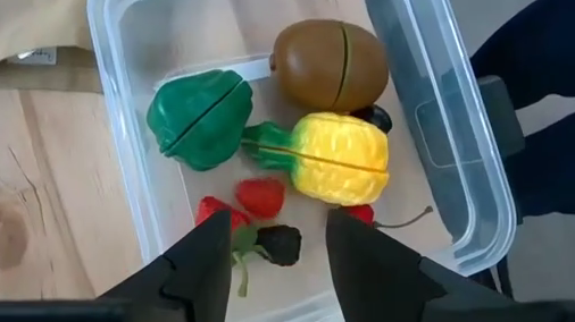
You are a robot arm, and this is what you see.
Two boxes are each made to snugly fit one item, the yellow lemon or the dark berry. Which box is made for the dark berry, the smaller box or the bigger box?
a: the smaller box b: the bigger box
a
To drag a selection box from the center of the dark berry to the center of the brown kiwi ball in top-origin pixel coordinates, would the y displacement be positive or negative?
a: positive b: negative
b
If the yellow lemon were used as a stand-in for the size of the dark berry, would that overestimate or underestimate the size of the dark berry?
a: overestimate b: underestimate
a
